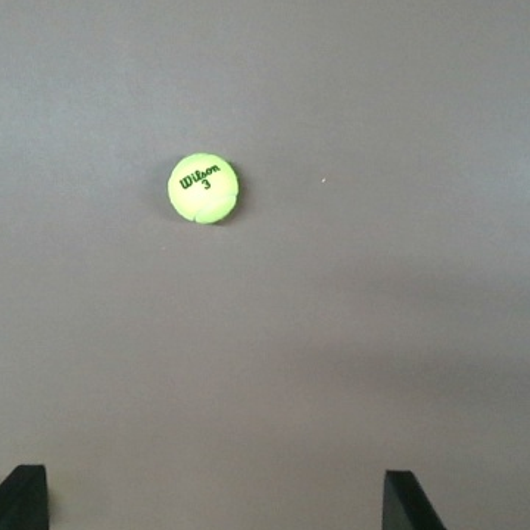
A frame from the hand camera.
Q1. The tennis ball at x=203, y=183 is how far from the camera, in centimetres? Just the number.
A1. 54.1

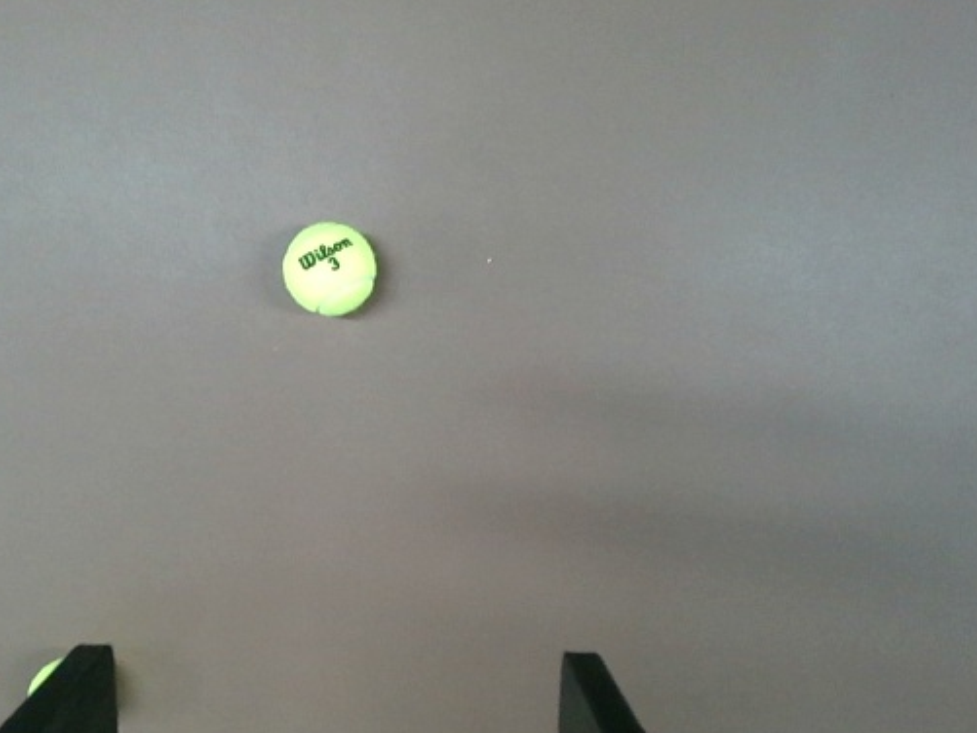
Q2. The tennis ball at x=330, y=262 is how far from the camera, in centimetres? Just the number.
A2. 53.8

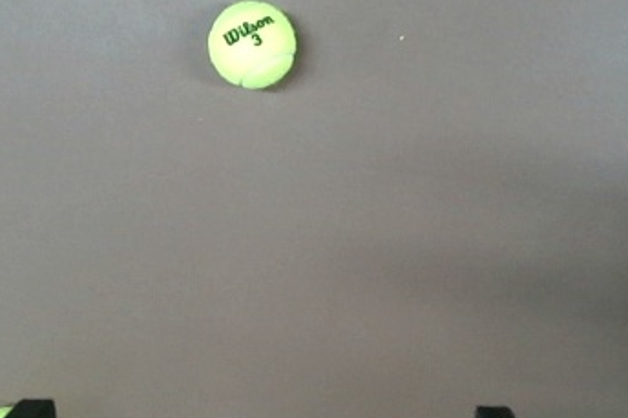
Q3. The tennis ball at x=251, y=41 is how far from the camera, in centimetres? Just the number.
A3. 53.7

